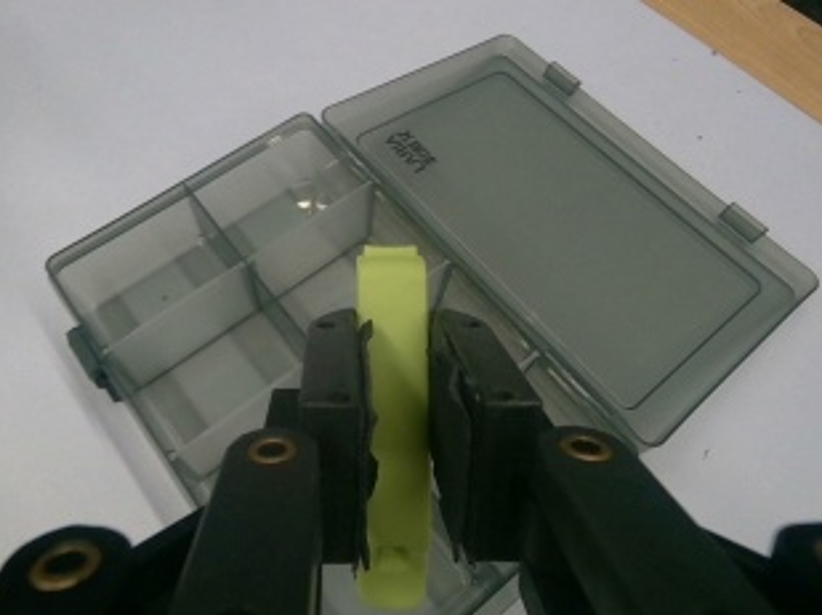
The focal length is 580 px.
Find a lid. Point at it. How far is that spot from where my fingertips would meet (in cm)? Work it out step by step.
Where the fingertips would meet: pixel (388, 353), depth ≈ 11.2 cm
Lid: pixel (639, 275), depth ≈ 26.1 cm
Forward = object depth - fingertip depth = 26.1 - 11.2 = 14.9 cm
Right of the fingertips ≈ 12.6 cm
Down from the fingertips ≈ -2.6 cm
Straight-line distance = sqrt(forward^2 + right^2 + down^2) = sqrt(14.9^2 + 12.6^2 + (-2.6)^2) = 19.7 cm
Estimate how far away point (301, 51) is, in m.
0.331
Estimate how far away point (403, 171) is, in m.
0.274
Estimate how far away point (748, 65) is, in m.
0.345
